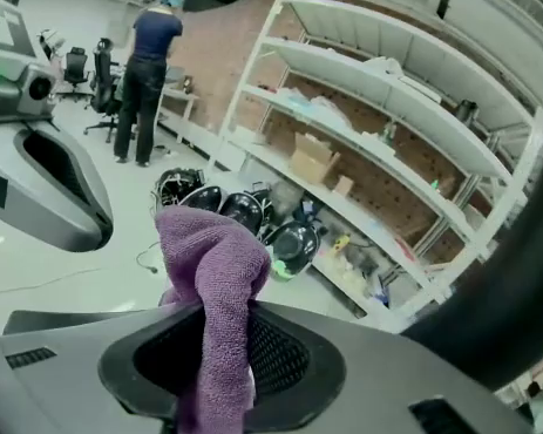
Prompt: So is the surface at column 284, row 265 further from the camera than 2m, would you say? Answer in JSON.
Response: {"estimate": false}

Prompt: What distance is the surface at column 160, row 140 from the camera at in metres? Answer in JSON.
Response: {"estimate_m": 2.12}

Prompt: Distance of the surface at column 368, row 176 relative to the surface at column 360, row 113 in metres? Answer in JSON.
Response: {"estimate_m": 0.60}

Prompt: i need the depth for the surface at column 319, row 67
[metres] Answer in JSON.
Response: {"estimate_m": 1.22}

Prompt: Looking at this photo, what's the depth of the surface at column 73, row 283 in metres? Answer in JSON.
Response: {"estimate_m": 0.45}

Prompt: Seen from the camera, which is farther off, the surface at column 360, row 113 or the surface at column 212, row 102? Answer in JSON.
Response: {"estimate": "surface at column 212, row 102"}

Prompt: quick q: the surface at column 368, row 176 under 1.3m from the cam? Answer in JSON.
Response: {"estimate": false}

